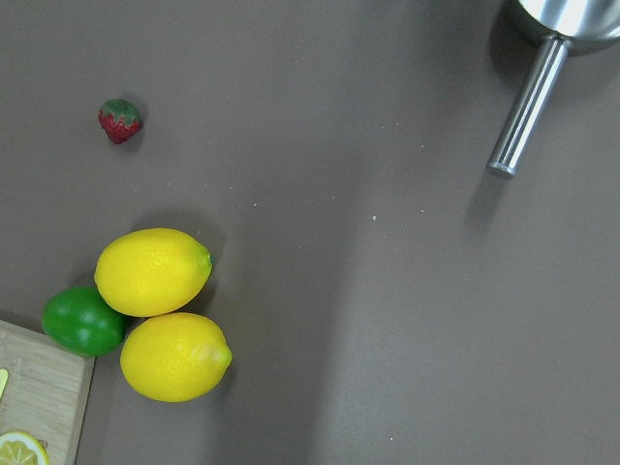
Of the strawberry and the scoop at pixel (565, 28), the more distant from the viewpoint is the strawberry.
